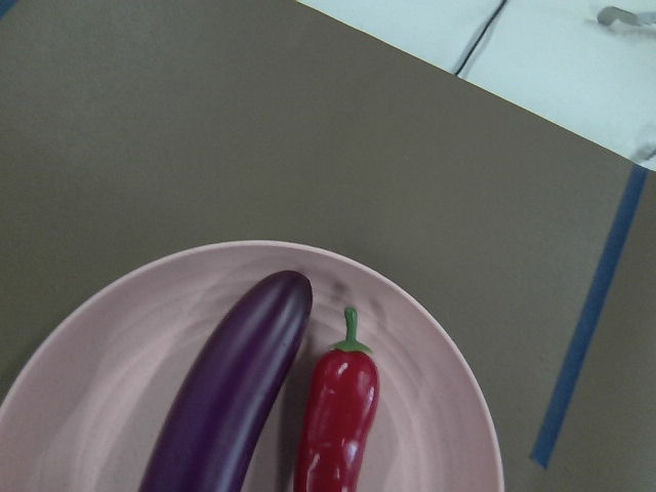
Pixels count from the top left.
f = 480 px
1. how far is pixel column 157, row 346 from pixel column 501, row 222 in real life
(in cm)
20.0 cm.
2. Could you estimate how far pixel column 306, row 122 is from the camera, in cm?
28.5 cm.
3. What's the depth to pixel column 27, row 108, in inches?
10.7 in.
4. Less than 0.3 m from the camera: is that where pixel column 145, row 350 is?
Yep.
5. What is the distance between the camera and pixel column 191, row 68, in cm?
28.8 cm.
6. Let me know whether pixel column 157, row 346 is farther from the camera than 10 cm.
Yep.
